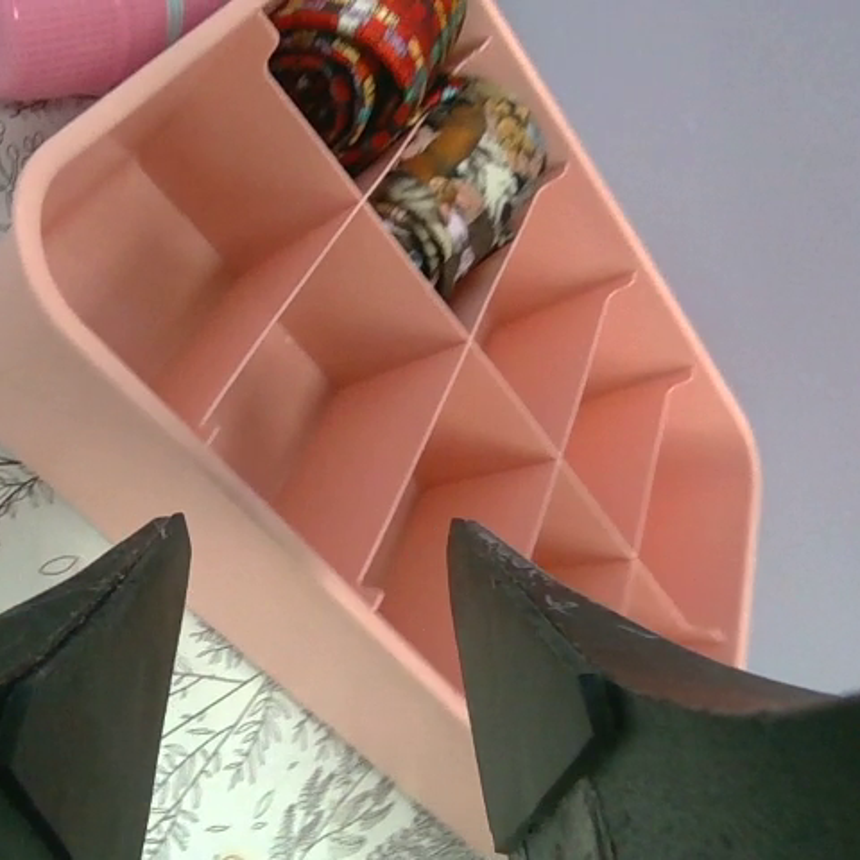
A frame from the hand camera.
- lateral correction for the pink tray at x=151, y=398: Left.
- forward reach from the jaw tips to the pink tray: 2.1 cm.
